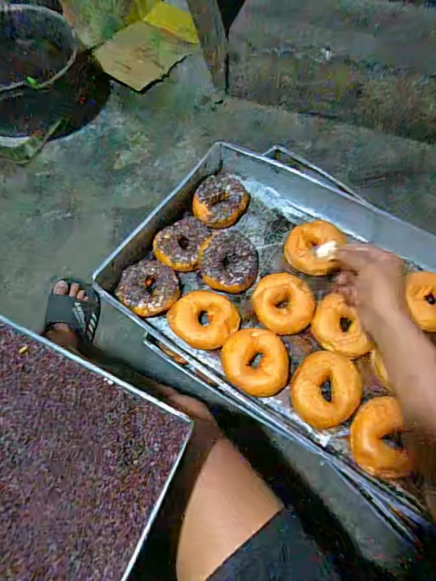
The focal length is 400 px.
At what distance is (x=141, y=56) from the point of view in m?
1.366

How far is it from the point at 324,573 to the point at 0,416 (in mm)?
407

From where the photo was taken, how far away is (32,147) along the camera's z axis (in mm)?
1160

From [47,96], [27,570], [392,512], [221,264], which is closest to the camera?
[27,570]

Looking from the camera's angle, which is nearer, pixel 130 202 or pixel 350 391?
pixel 350 391

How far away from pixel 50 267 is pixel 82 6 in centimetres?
88.2

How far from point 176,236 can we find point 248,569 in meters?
0.474

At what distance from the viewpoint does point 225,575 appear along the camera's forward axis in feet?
1.509

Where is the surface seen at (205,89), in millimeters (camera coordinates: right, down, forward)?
(-40, -652, 1265)

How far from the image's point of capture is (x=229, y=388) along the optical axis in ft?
1.875

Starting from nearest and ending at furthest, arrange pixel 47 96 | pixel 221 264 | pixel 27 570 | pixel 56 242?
1. pixel 27 570
2. pixel 221 264
3. pixel 56 242
4. pixel 47 96

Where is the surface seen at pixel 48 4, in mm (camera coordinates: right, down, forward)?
(-543, -918, 1249)

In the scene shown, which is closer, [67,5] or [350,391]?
[350,391]

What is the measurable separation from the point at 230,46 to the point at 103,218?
654mm

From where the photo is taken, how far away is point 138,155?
3.895ft

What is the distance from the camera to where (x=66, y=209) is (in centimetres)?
109.0

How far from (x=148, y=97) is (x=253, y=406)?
43.09 inches

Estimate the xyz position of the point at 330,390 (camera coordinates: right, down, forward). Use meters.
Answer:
(0.156, 0.138, 0.548)

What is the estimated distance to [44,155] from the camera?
3.802 feet

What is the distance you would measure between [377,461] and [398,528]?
0.075 meters

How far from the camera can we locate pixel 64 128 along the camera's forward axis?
1.194 m

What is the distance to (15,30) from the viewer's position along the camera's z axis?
49.27 inches

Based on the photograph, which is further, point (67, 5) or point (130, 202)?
point (67, 5)
